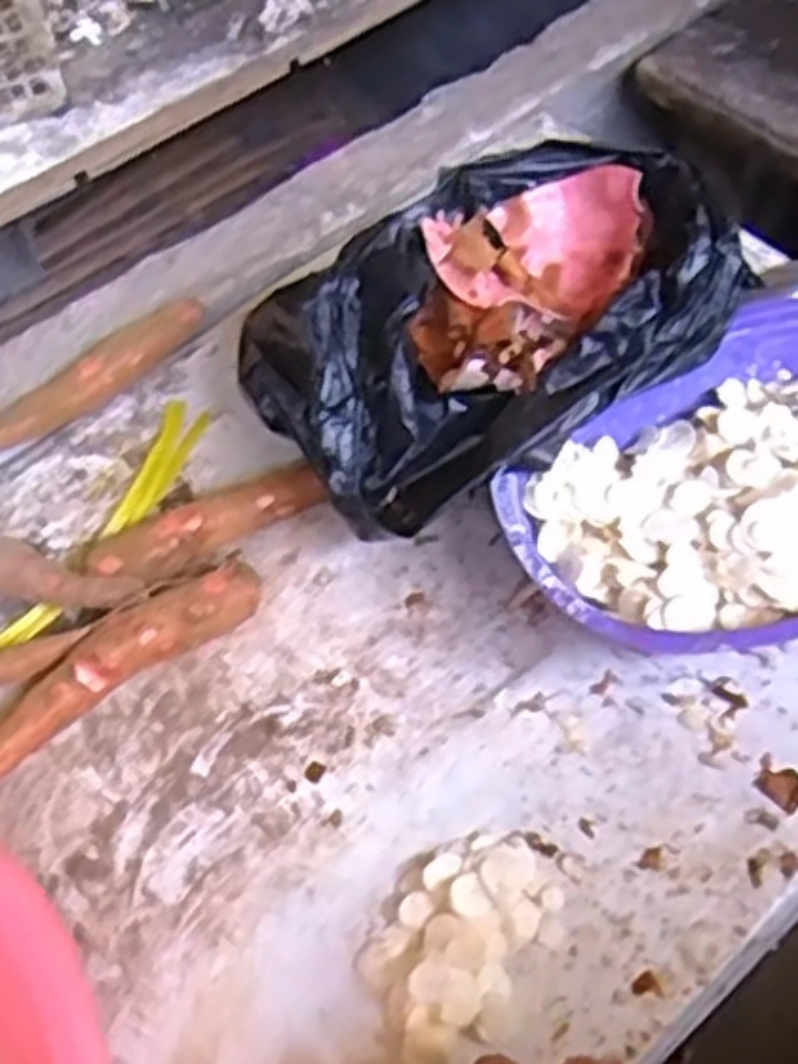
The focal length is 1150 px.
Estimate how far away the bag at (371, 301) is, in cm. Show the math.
Endpoints: (265, 426), (694, 169)
Physical size ≈ 30.5 cm
Size in the image = √((694 - 265)² + (426 - 169)²) = 500 px
Distance from the camera = focal length · physical size / size in the image = 1150 · 30.5 / 500 = 70.2 cm
